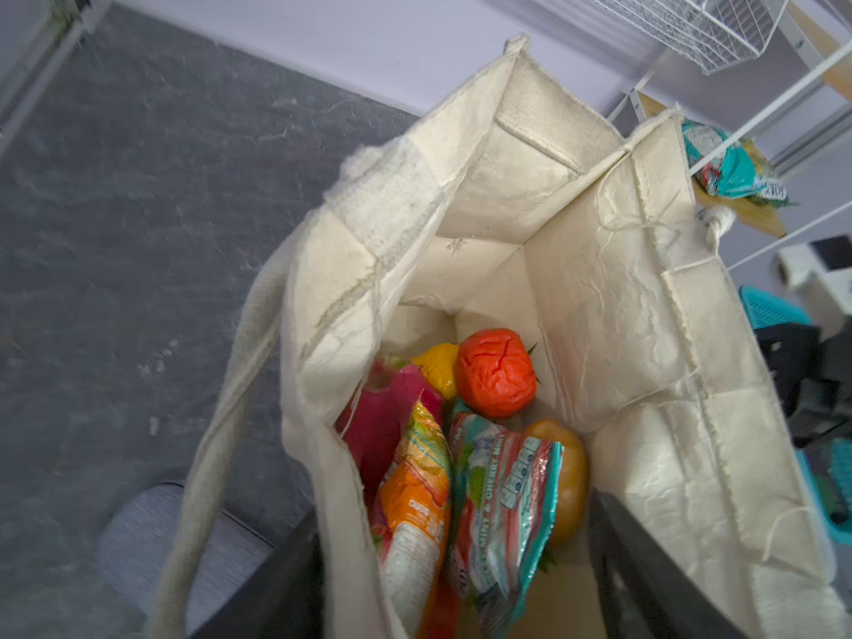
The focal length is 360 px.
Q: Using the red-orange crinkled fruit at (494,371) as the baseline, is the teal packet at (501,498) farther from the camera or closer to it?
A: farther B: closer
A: B
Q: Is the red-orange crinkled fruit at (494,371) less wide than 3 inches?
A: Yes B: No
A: A
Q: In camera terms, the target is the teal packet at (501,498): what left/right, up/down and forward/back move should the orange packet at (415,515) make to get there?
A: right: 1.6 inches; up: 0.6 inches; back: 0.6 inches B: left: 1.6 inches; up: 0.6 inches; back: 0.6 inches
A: A
